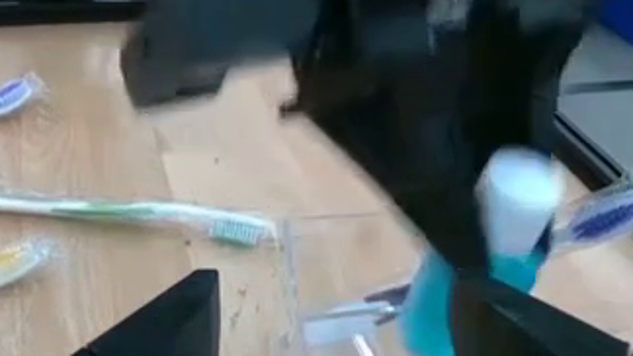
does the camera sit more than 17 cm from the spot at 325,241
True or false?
True

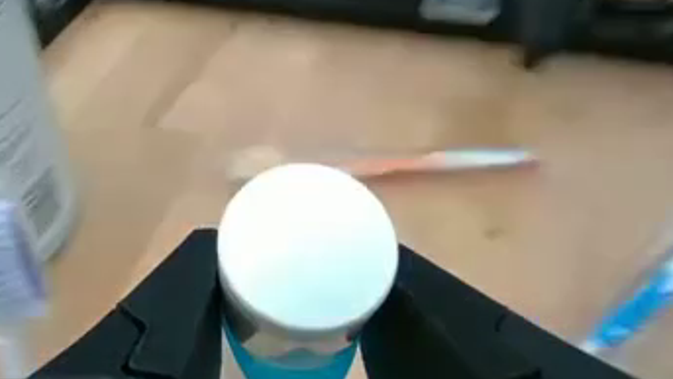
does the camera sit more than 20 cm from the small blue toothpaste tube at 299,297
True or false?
False

